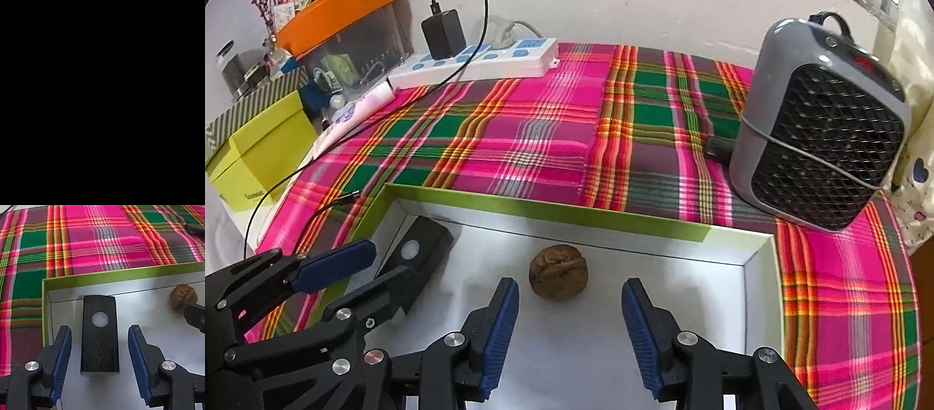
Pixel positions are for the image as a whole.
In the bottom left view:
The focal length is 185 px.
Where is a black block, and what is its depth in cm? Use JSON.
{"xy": [100, 334], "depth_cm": 13.3}
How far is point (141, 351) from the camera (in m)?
0.090
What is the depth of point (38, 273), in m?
0.196
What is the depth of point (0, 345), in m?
0.143
